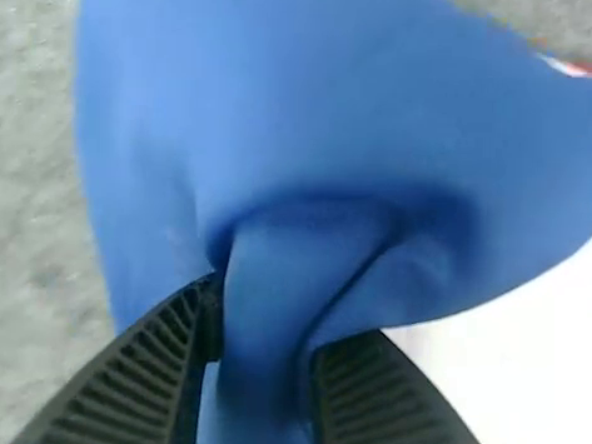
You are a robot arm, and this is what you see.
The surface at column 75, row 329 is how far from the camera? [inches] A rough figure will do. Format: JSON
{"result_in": 11}

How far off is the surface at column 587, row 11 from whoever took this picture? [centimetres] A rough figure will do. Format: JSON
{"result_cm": 30}

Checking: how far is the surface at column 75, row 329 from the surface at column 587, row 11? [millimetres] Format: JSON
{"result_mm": 312}

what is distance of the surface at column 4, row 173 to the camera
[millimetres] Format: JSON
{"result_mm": 273}

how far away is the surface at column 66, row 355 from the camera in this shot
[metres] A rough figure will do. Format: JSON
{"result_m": 0.27}

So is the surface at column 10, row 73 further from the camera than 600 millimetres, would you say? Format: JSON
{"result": false}

